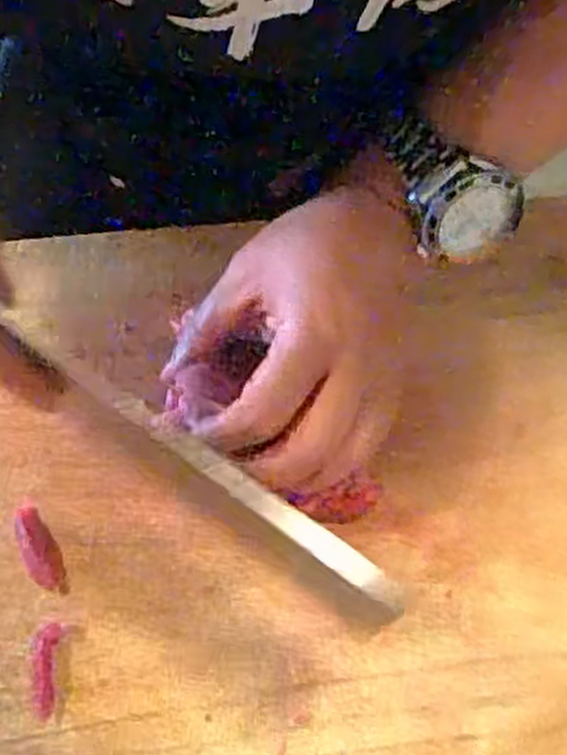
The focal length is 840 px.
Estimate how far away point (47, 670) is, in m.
0.356
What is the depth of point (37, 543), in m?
0.372
